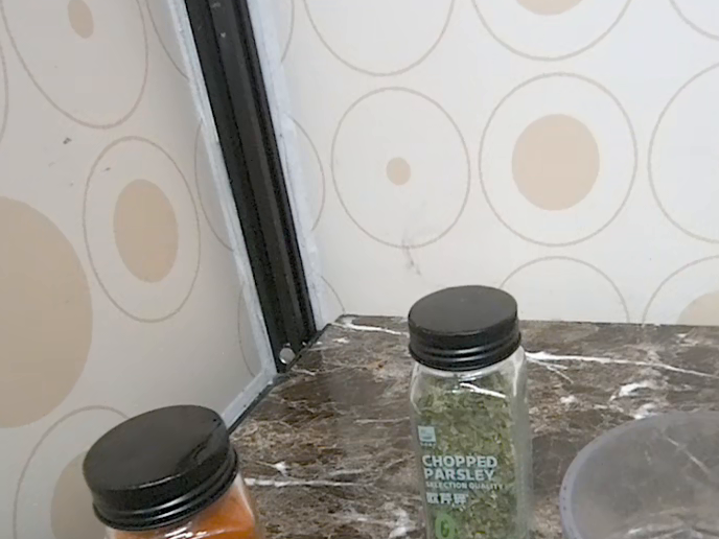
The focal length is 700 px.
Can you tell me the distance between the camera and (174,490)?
198mm

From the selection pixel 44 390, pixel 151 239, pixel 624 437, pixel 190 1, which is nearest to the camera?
pixel 624 437

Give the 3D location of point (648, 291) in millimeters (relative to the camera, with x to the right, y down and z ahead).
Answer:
(203, 16, 478)

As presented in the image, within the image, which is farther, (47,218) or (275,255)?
(275,255)

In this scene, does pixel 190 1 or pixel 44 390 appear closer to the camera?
pixel 44 390

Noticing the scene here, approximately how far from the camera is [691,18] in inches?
16.62

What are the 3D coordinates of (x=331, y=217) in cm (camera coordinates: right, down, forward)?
(-1.8, -3.2, 55.7)

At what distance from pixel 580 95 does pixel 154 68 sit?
268 mm

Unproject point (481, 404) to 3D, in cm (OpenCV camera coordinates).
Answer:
(4.5, 4.7, 25.2)

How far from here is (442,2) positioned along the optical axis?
0.476m

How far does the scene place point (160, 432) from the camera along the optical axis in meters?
0.218

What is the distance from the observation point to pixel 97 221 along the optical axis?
0.432 m

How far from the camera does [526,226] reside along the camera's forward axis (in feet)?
1.638

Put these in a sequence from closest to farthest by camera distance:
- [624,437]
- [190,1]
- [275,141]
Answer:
1. [624,437]
2. [190,1]
3. [275,141]

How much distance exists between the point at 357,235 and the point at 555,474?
269 millimetres

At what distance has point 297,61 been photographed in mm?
527

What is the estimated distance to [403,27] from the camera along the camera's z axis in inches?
19.27

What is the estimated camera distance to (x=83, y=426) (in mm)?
410

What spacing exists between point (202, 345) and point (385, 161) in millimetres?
179

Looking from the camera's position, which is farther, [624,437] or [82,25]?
[82,25]

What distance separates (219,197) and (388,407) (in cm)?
20.8

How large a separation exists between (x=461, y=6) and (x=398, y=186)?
11.8 cm

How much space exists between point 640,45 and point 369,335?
0.246m
